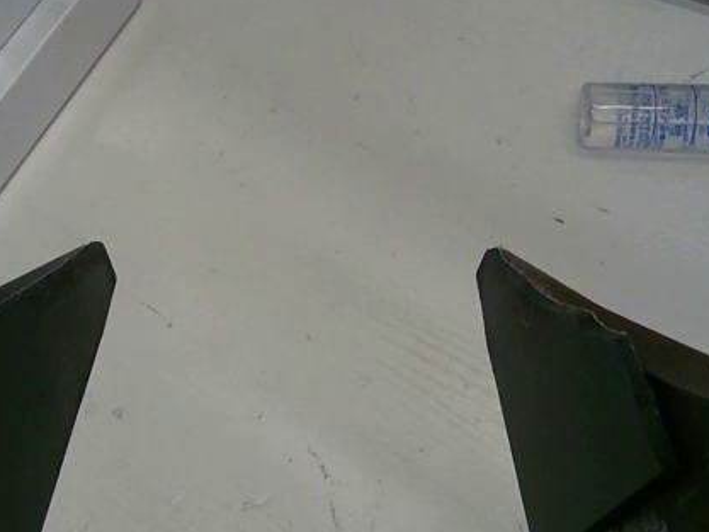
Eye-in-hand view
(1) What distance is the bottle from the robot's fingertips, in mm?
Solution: 238
